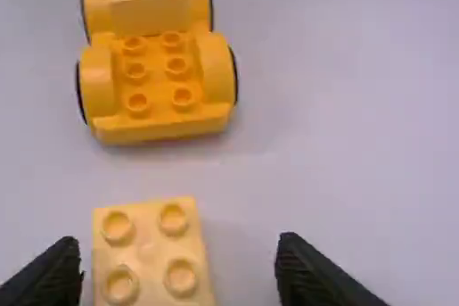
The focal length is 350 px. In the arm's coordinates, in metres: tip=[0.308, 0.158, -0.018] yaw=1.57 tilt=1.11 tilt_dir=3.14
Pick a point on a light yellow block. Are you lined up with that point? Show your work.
Light yellow block: at (151, 278)
Where the gripper would land if it went straight down: (180, 254)
Offset right in the picture: about -0.007 m
Offset up in the picture: about -0.007 m
Picture right, in the arm's axes = (cos(yaw), sin(yaw)) = (cos(1.57), sin(1.57)) = (0.001, 1.000)
Picture up, in the arm's axes = (-sin(yaw), cos(yaw)) = (-1.000, 0.001)
Move = offset right * picture right + offset up * picture up = -0.007 * (0.001, 1.000) + (-0.007) * (-1.000, 0.001) = (0.007, -0.007) m
New position = tip + move = (0.308, 0.158) + (0.007, -0.007) = (0.315, 0.151) m
Length of the move = sqrt(0.007^2 + (-0.007)^2) = 0.010 m
Lined up (within 0.02 m)? 0.010 < 0.02, so yes
